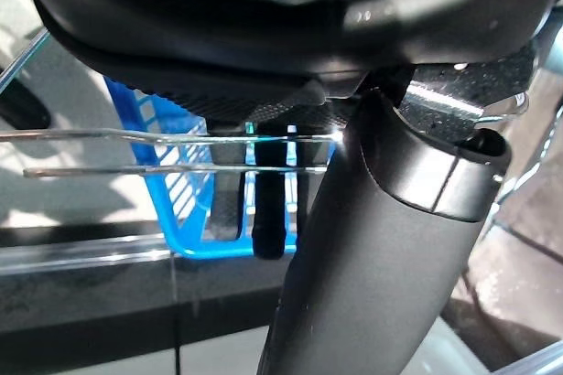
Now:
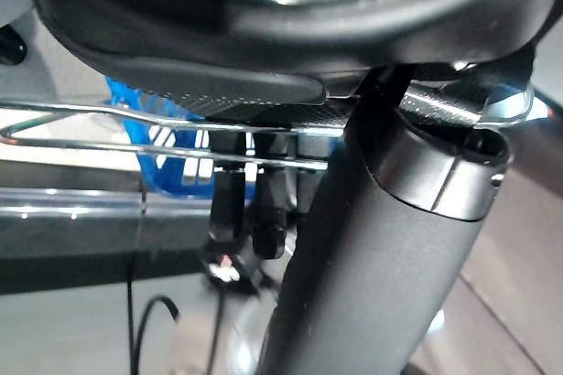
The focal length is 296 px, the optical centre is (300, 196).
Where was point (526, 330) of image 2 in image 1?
out of view
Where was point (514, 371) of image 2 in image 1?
out of view
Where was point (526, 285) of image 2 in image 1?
out of view
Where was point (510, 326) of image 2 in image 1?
out of view
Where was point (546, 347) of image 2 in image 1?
out of view
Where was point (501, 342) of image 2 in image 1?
out of view
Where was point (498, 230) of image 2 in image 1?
out of view
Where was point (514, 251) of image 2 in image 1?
out of view
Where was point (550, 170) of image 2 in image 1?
out of view
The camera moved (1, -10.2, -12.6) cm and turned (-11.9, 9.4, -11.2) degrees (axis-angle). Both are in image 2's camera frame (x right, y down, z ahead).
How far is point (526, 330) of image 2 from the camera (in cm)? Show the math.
Same point in image 1: out of view, so can't triangulate
Estimated depth ~ 85.8 cm
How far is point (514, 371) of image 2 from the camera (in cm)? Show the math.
Same point in image 1: out of view, so can't triangulate
Estimated depth ~ 89.2 cm
